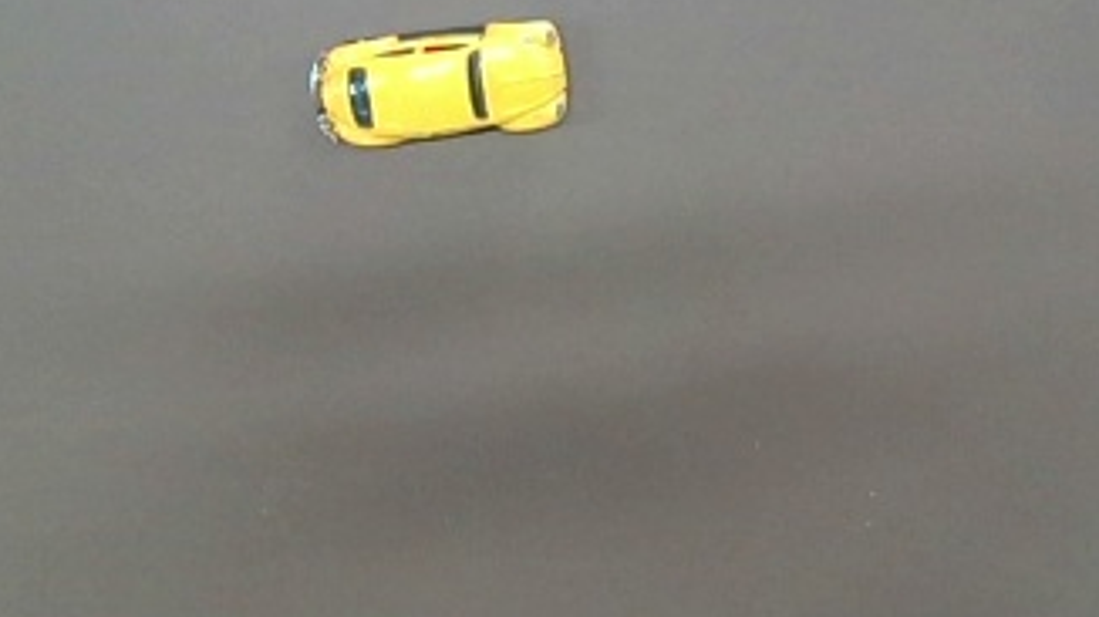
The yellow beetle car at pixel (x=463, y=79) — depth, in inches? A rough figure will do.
That's 22 inches.
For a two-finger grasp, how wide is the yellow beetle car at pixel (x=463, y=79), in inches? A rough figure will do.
That'd be about 2 inches.
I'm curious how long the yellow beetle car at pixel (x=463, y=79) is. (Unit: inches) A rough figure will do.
It comes to about 4 inches.
